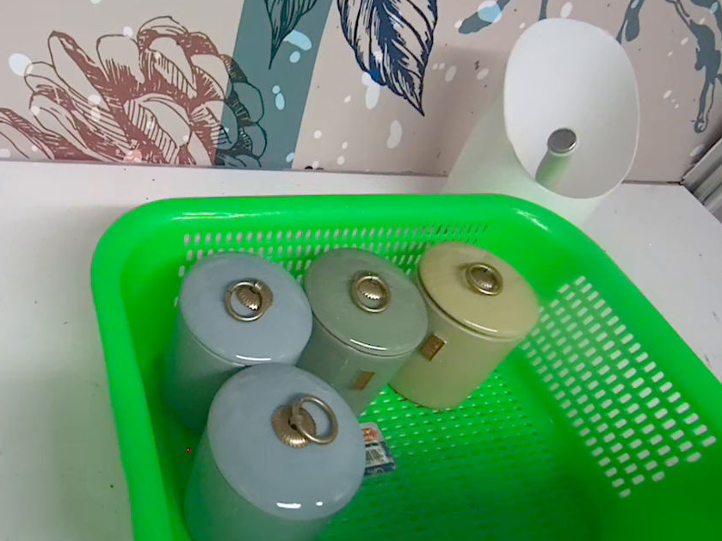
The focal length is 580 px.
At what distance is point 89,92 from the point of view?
0.470 m

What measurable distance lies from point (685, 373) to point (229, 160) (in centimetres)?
39.2

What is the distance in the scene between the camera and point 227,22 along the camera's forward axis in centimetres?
49.8

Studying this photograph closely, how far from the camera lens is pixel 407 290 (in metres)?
0.385

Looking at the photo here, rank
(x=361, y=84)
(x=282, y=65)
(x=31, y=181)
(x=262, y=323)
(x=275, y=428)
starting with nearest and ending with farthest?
(x=275, y=428) < (x=262, y=323) < (x=31, y=181) < (x=282, y=65) < (x=361, y=84)

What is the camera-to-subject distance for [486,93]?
699 mm

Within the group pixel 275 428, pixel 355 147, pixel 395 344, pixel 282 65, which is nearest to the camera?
pixel 275 428

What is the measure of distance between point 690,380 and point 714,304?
1.060 feet

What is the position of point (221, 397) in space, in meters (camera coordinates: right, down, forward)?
(-0.066, 0.057, 0.268)

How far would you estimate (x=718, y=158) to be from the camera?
918mm

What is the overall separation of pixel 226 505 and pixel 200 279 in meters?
0.124

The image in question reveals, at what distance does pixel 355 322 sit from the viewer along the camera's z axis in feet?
1.135

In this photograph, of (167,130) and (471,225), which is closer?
(471,225)

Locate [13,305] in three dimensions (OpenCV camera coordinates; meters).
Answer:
(-0.242, 0.022, 0.360)

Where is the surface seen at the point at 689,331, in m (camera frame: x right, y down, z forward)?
(0.295, 0.059, 0.664)

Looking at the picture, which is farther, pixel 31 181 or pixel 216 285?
pixel 31 181

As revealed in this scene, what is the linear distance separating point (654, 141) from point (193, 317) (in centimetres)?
73.7

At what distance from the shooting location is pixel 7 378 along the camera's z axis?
1.061ft

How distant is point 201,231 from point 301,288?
0.072 m

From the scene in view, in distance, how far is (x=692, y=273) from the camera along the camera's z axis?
74.2cm

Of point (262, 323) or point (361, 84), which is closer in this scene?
point (262, 323)

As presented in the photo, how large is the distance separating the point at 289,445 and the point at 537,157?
35.5 cm

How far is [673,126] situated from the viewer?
2.863 feet
